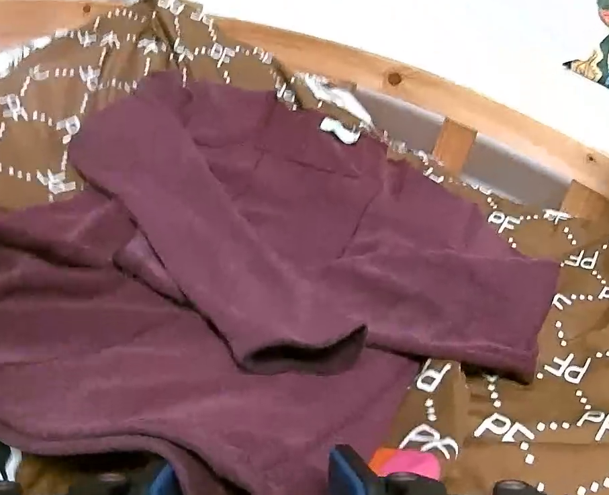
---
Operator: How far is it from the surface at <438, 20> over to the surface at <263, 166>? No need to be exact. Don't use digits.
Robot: forty centimetres
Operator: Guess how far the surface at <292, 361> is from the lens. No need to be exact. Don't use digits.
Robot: twenty-six centimetres
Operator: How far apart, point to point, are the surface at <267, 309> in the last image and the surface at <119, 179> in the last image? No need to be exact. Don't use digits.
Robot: twenty-one centimetres
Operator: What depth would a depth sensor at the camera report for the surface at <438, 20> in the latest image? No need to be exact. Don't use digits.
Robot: sixty-eight centimetres
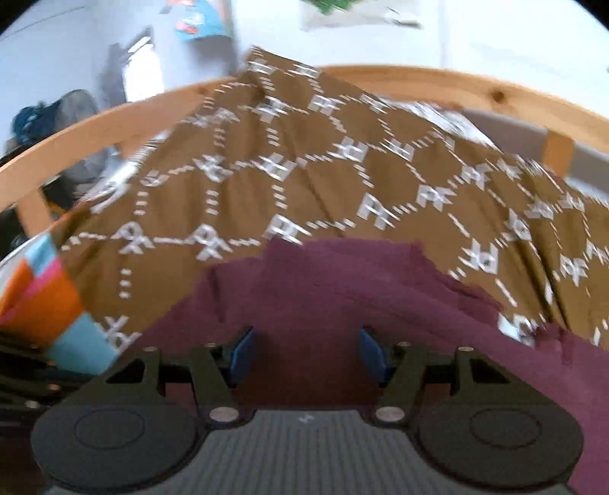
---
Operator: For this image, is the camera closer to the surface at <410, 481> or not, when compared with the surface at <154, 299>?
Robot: yes
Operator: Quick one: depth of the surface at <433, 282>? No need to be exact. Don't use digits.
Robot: seventeen centimetres
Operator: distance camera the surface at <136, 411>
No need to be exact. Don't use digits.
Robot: five centimetres
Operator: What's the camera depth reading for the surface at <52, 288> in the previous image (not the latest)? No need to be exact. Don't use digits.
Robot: twenty-six centimetres
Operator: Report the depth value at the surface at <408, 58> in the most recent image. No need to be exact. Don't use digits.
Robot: thirty-eight centimetres
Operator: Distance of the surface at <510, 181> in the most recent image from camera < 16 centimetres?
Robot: no
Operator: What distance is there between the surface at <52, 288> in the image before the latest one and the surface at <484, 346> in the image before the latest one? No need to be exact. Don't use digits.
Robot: twenty-eight centimetres
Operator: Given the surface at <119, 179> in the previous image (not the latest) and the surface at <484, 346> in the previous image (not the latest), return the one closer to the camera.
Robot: the surface at <484, 346> in the previous image (not the latest)
